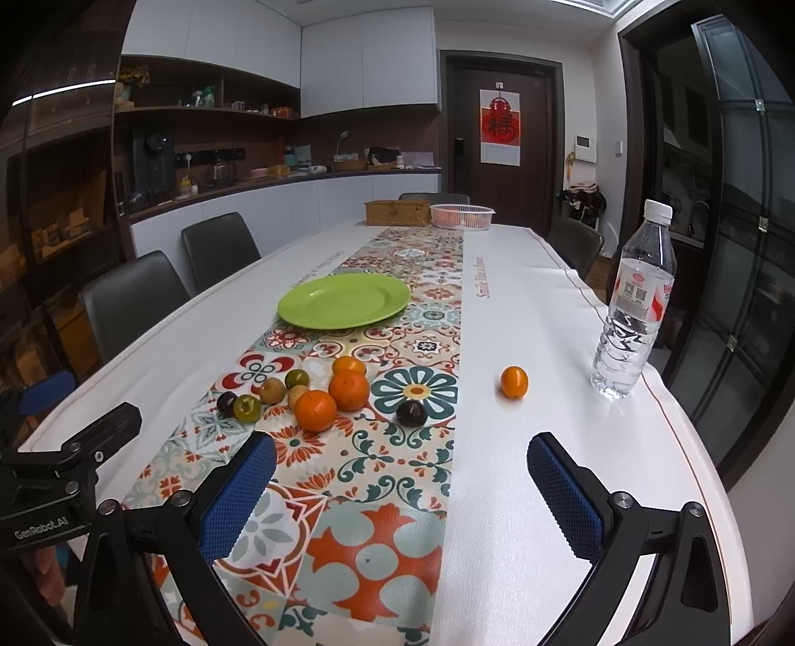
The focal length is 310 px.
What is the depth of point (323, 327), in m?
0.399
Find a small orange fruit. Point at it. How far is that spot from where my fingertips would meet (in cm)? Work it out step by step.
Where the fingertips would meet: pixel (404, 426), depth ≈ 12.9 cm
Small orange fruit: pixel (515, 377), depth ≈ 29.6 cm
Ahead = object depth − fingertip depth = 29.6 − 12.9 = 16.7 cm
Right of the fingertips ≈ 11.3 cm
Down from the fingertips ≈ 0.0 cm
Straight-line distance = √(ahead² + right² + down²) = √(16.7² + 11.3² + 0.0²) = 20.2 cm
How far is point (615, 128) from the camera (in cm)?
129.0
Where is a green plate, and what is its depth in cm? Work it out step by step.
Location: (341, 301)
Edges: (278, 309), (409, 293)
Apparent size = √((409 − 278)² + (309 − 293)²) = 132 px
True size ≈ 21.4 cm
Depth = focal length × true size ÷ apparent size = 310 × 21.4 ÷ 132 = 50.3 cm
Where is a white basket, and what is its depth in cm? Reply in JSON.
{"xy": [448, 216], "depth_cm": 107.9}
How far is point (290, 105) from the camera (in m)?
1.720
